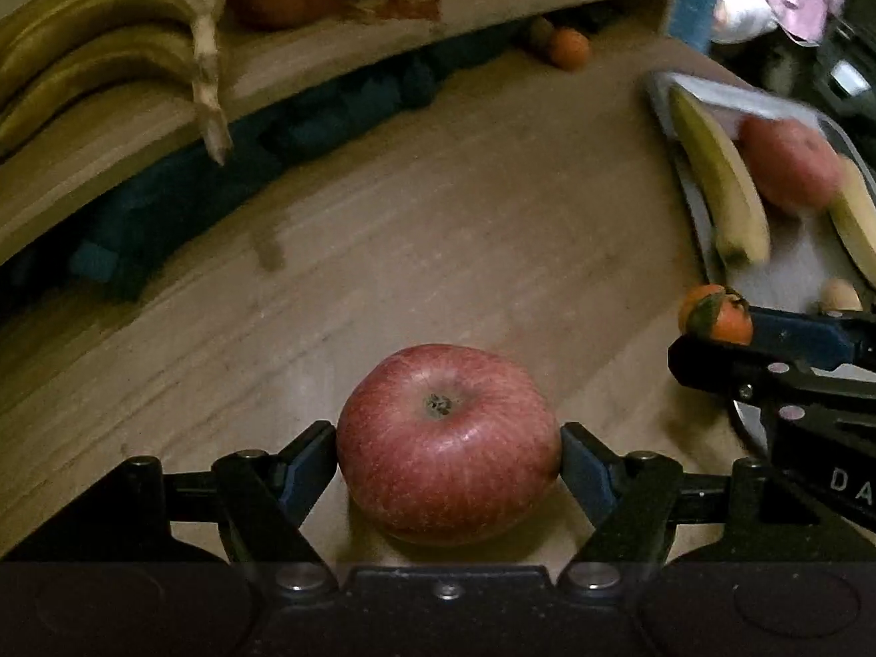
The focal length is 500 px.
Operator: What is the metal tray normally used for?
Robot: Holding or carrying food
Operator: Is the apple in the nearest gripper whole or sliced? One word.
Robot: Whole
Operator: Can the hand, opened 0.13 metres, get around the red apple near (448, 443)? Answer in JSON.
Robot: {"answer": true}
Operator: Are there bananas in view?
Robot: Yes, there are bananas in view.
